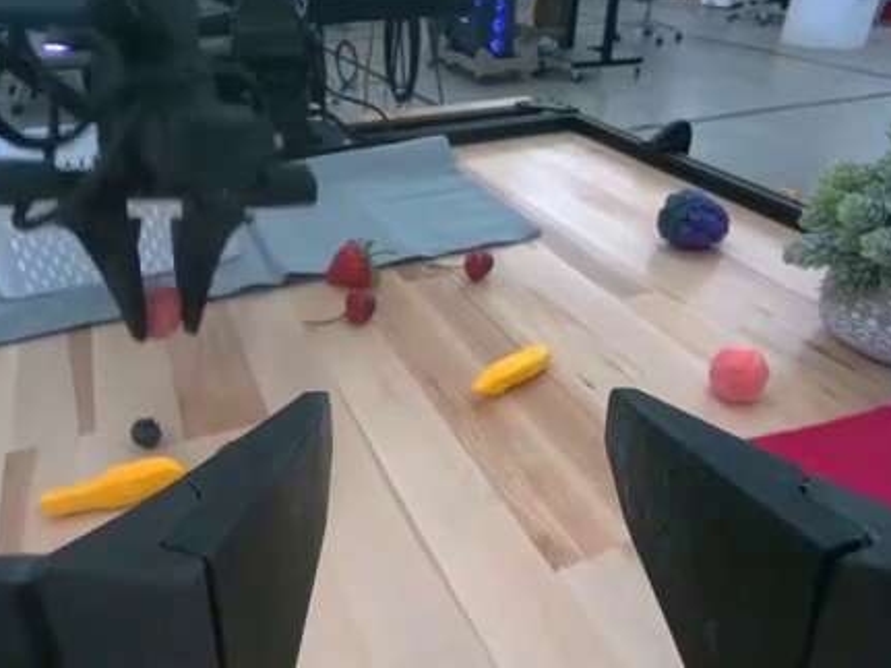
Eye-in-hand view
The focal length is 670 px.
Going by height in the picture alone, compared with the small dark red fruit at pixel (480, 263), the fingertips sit lower.
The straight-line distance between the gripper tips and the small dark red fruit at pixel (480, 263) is 15.8 in.
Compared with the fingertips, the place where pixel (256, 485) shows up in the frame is lower.
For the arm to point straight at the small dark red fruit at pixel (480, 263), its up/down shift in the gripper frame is 3.8 in down.
